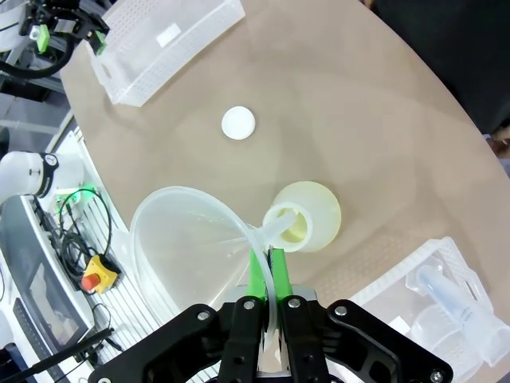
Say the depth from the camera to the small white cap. About 0.452 meters.
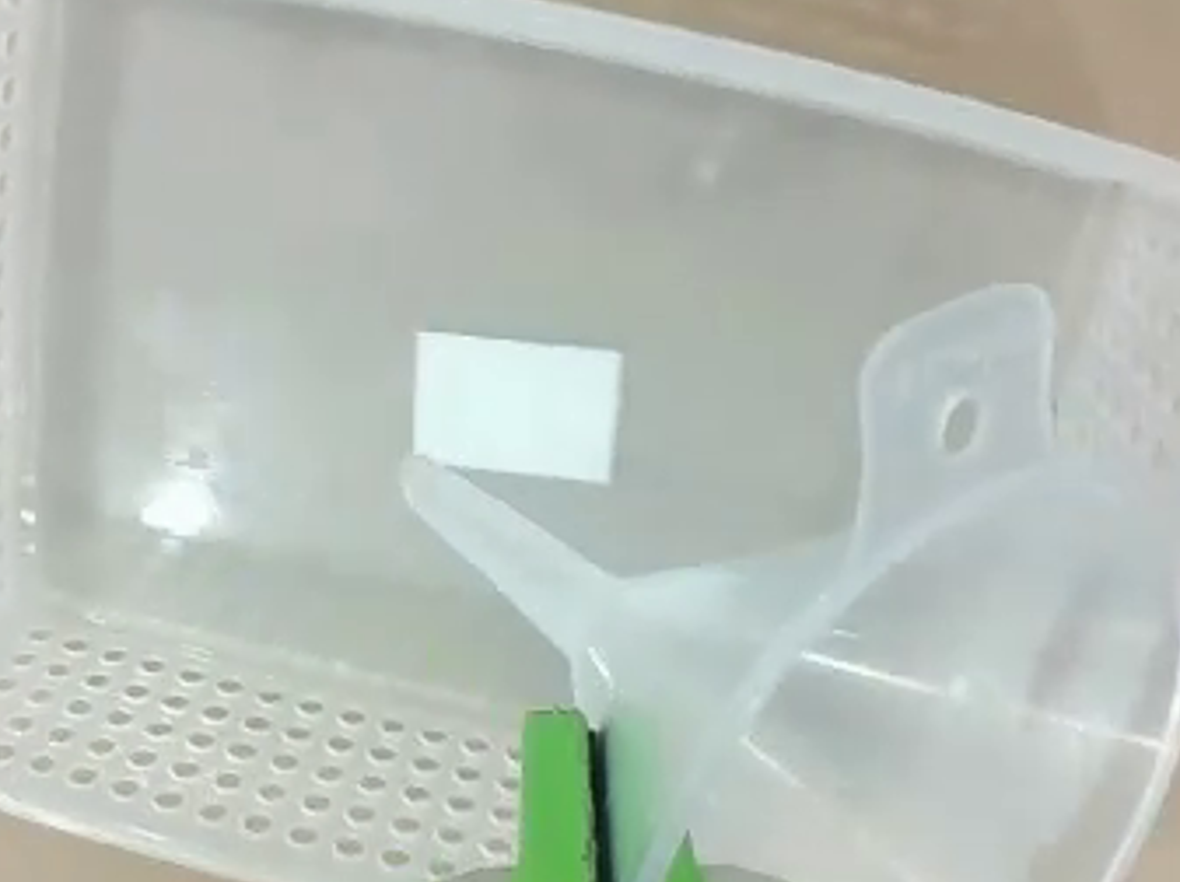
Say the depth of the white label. About 0.315 meters.
